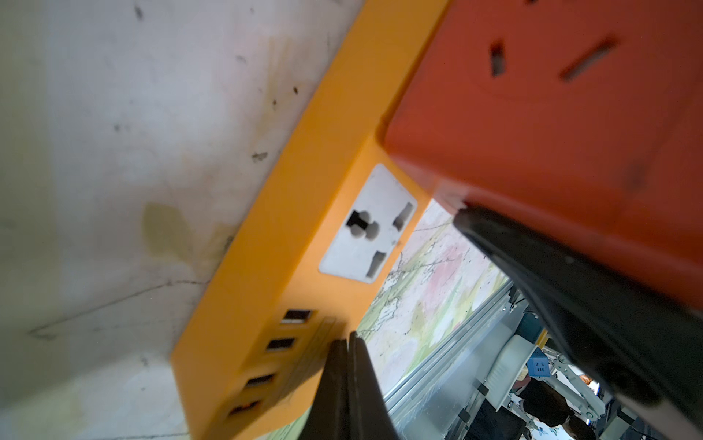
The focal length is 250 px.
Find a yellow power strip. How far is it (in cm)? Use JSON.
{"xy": [289, 229], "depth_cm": 7.0}
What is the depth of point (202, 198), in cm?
7.4
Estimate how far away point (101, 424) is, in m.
0.081
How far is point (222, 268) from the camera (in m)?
0.081
